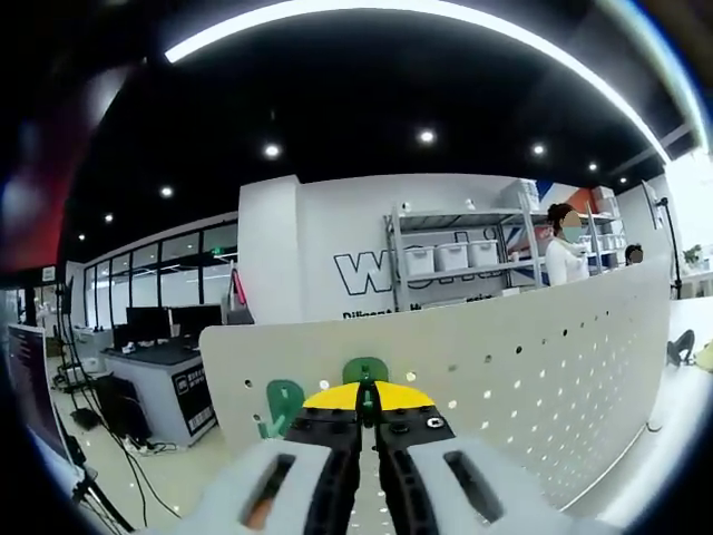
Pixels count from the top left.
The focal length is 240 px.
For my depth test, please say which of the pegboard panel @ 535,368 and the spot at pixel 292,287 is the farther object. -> The spot at pixel 292,287 sits farther back.
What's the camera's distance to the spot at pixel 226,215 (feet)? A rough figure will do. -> The spot at pixel 226,215 sits about 10 feet away.
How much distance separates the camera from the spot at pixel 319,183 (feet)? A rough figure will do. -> 9 feet or so.
